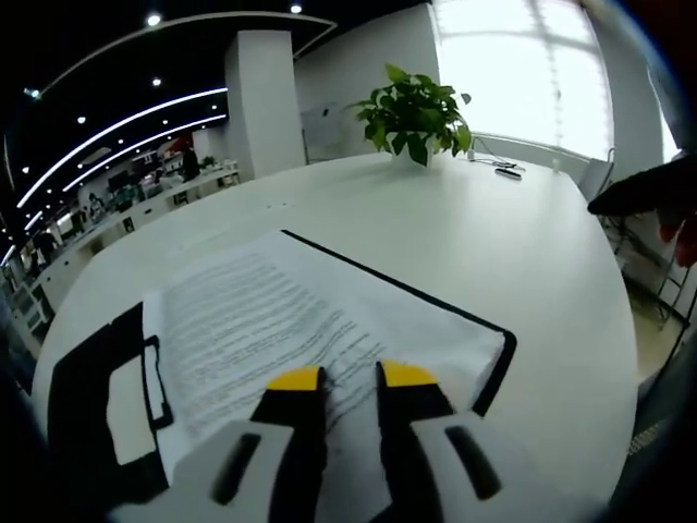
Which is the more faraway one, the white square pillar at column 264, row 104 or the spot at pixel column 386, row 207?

The white square pillar at column 264, row 104.

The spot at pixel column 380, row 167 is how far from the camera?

78.4 centimeters.

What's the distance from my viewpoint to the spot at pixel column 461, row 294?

17.6 centimeters.

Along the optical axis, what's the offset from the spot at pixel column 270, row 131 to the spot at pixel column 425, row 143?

-172.9 centimeters.

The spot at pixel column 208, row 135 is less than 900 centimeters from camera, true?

Yes.

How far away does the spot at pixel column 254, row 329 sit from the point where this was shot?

15.3 centimeters.

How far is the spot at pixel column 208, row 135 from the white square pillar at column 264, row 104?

427.0 centimeters.

